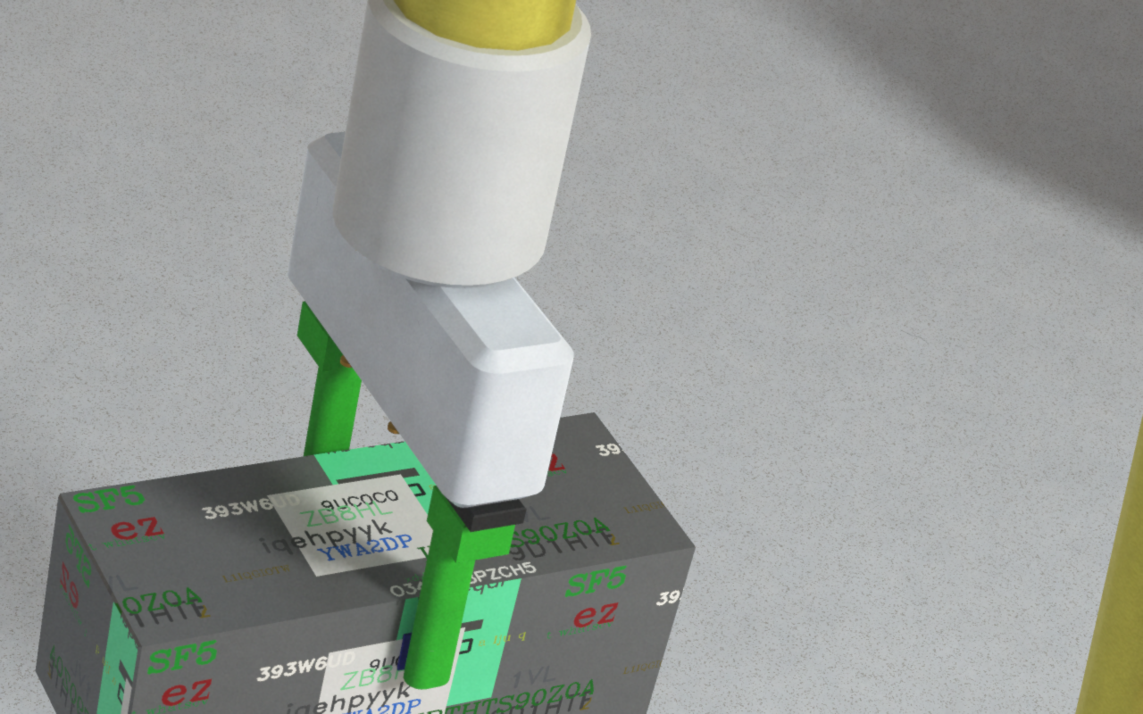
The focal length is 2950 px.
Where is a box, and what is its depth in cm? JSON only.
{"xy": [345, 587], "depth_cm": 86.9}
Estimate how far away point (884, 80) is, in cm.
194.9
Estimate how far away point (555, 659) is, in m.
0.921
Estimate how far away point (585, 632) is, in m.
0.919
